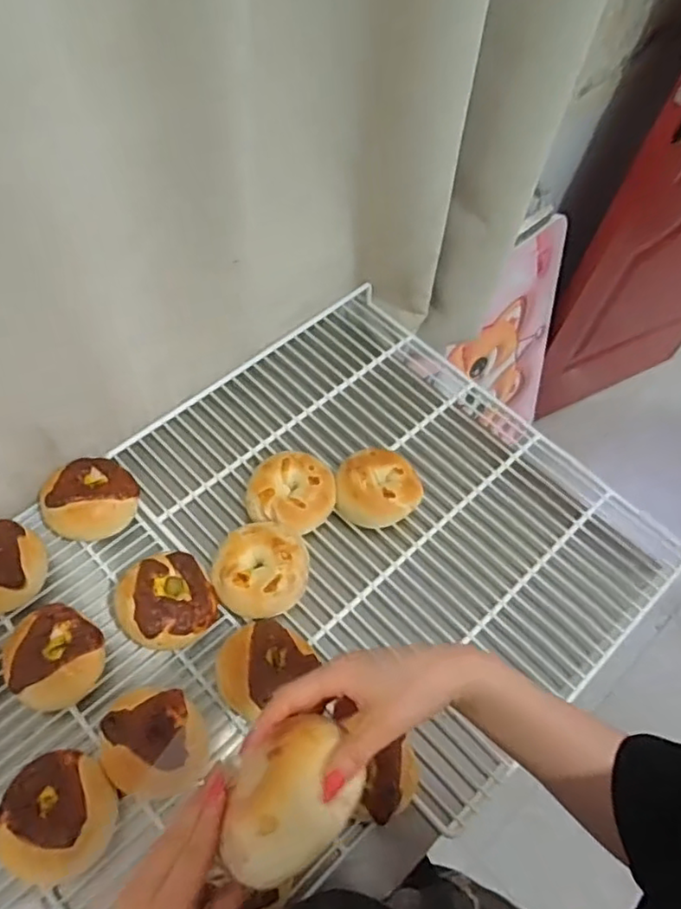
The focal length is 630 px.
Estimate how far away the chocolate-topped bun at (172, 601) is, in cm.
71.5
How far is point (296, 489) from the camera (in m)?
0.770
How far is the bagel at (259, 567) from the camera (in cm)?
75.1
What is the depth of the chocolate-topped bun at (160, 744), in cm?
64.2
